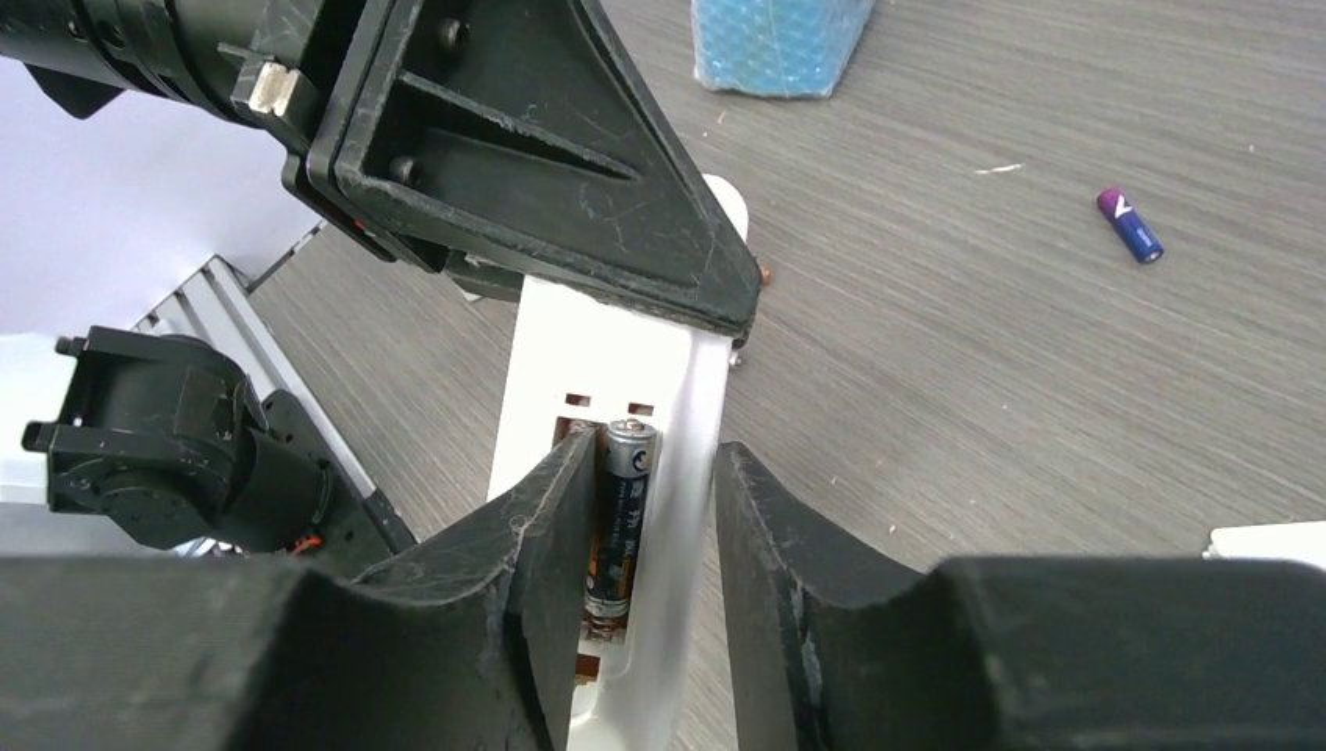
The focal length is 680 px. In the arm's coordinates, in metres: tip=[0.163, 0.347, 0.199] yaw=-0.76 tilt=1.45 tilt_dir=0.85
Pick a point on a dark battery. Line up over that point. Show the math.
Dark battery: pixel (627, 437)
Spot straight below the gripper: (652, 454)
Gap right in the picture ≈ -0.001 m
Gap up in the picture ≈ -0.002 m
Picture right, in the arm's axes = (cos(yaw), sin(yaw)) = (cos(-0.76), sin(-0.76)) = (0.725, -0.689)
Picture up, in the arm's axes = (-sin(yaw), cos(yaw)) = (0.689, 0.725)
Move = gap right * picture right + gap up * picture up = -0.001 * (0.725, -0.689) + (-0.002) * (0.689, 0.725) = (-0.002, -0.001) m
Goal = tip + move = (0.163, 0.347) + (-0.002, -0.001) = (0.161, 0.346) m
Length of the move = sqrt((-0.002)^2 + (-0.001)^2) = 0.002 m
Already lined up (within 0.02 m)? 0.002 < 0.02, so yes
